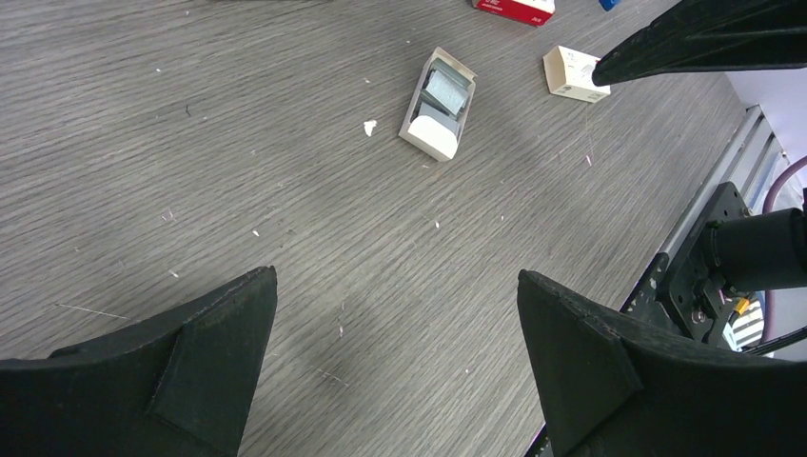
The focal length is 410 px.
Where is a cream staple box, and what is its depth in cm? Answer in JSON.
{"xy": [570, 66], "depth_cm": 29.8}
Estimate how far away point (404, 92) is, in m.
0.234
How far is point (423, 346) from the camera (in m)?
0.202
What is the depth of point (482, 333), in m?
0.222
